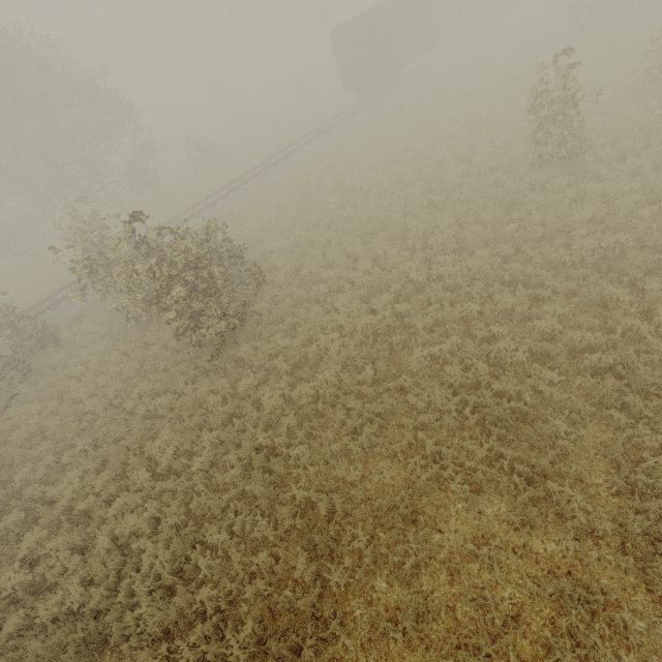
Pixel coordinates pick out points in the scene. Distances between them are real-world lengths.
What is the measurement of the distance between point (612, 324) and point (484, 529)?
5.38 meters

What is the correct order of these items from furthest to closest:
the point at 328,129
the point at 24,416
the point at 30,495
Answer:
the point at 328,129 > the point at 24,416 > the point at 30,495

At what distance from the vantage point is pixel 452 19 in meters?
30.6

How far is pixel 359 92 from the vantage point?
26.2m

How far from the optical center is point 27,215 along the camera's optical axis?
92.5ft

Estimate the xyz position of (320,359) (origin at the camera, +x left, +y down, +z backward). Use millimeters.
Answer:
(315, 826, -9609)

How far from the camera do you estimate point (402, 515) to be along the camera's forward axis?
6328 millimetres

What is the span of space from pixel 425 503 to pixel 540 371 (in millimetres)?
3777

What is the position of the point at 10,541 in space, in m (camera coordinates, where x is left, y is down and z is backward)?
(8.18, 5.38, -8.45)

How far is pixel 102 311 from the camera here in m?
16.5

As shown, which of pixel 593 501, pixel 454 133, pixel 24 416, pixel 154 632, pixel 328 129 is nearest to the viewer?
pixel 593 501

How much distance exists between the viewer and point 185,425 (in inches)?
374

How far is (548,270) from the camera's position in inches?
366

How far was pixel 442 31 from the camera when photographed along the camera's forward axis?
97.5ft

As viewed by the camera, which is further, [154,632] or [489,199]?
[489,199]

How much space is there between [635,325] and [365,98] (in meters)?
27.4

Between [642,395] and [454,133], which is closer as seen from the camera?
[642,395]

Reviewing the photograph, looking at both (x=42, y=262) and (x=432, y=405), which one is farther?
(x=42, y=262)

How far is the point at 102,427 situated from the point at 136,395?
1.35 m

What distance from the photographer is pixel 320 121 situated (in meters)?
28.2

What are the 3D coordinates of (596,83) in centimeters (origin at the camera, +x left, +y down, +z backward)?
(-1209, -1129, -1508)

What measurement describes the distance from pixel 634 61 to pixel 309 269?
19.4 metres

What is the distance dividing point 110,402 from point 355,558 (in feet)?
33.1
